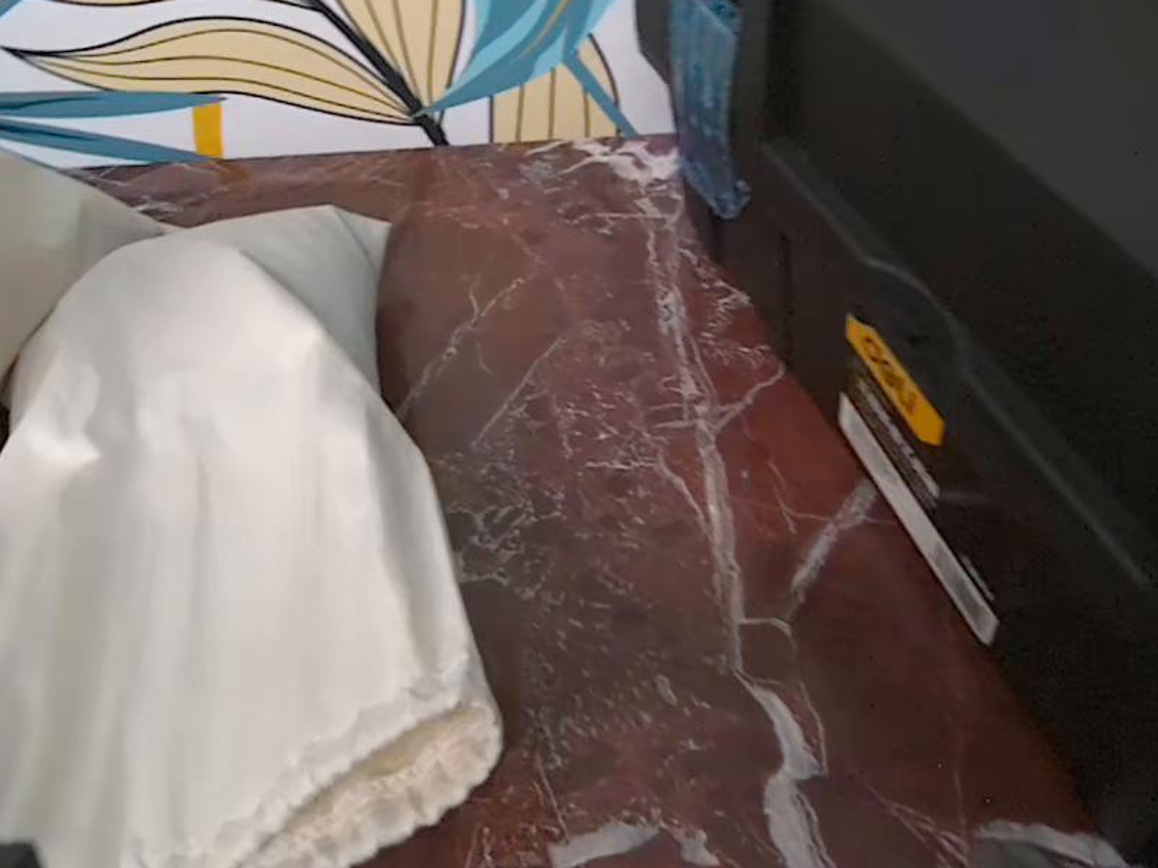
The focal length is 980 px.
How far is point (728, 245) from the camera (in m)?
0.416
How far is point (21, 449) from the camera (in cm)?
33.6
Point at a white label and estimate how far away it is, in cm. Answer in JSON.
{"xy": [854, 426], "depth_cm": 34.2}
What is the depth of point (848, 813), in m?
0.287
